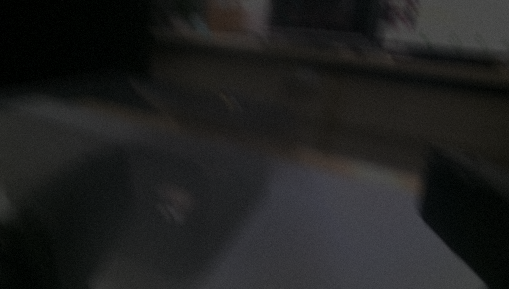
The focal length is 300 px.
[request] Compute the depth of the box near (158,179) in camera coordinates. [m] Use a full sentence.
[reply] Along the camera's viewing axis, the box near (158,179) is 0.198 meters out.
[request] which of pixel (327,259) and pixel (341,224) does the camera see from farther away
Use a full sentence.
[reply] Measured from the camera, the farther of pixel (327,259) and pixel (341,224) is pixel (341,224).
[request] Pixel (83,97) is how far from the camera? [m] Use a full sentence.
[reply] The camera is separated from pixel (83,97) by 0.342 meters.
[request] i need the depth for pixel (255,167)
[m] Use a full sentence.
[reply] The estimated depth of pixel (255,167) from the camera is 0.274 meters.
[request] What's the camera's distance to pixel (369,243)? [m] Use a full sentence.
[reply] The image puts pixel (369,243) at a depth of 0.277 meters.
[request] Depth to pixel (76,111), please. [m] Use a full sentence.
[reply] The camera is separated from pixel (76,111) by 0.340 meters.
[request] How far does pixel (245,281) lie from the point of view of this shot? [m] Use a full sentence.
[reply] The camera depth at pixel (245,281) is 0.224 meters.
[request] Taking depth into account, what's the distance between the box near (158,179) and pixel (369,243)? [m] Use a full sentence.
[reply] As the crow flies, the box near (158,179) to pixel (369,243) is 0.200 meters.
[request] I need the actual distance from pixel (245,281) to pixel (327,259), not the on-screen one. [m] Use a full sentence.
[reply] The straight-line distance between pixel (245,281) and pixel (327,259) is 0.074 meters.
